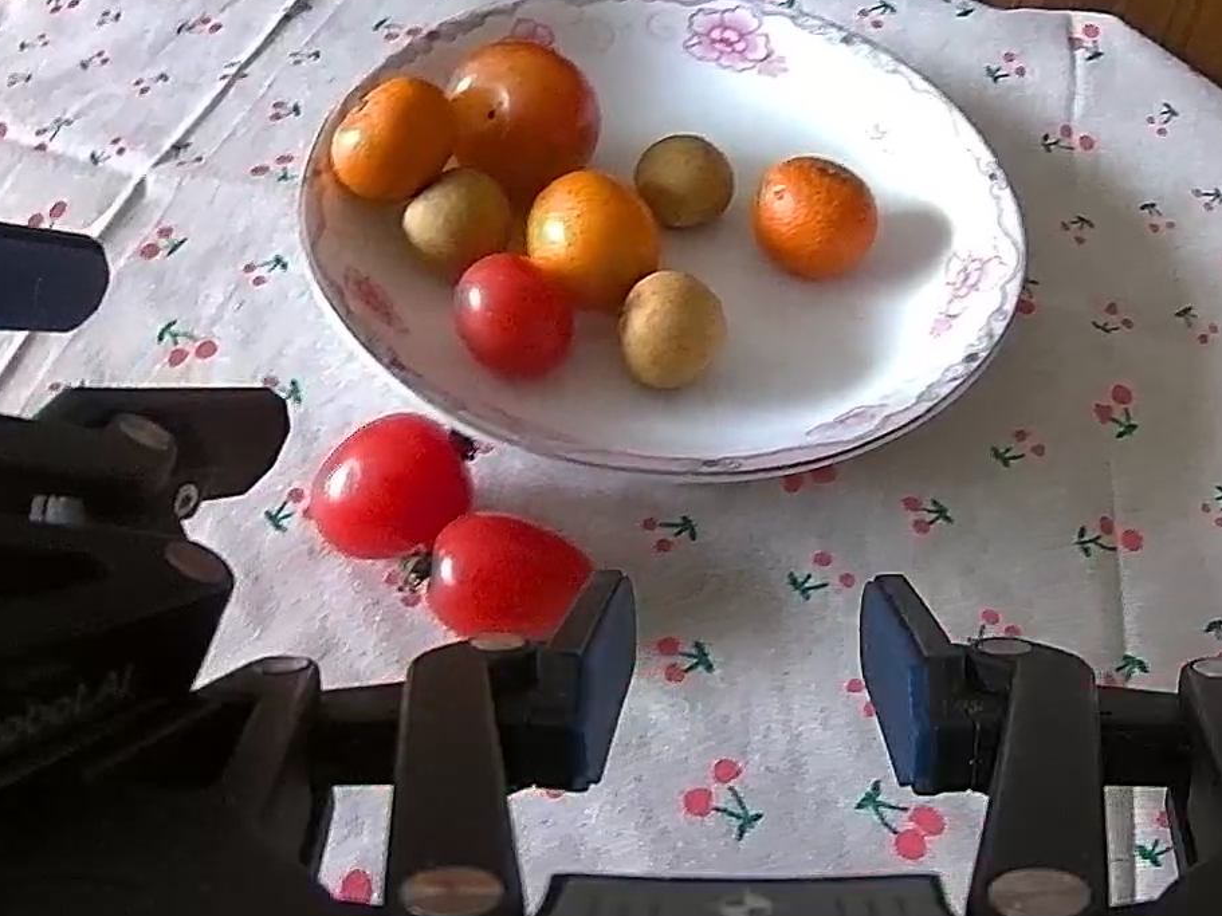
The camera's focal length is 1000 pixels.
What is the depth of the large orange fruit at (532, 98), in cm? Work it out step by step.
Real size ≈ 3.7 cm
Edge pixels: (482, 171), (562, 55)
Size in pixels = √((562 - 482)² + (171 - 55)²) = 141 px
Depth = focal length × real size / size in pixels = 1000 × 3.7 / 141 = 26.2 cm
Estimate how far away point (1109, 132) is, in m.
0.324
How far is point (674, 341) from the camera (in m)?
0.222
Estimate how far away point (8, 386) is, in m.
0.210
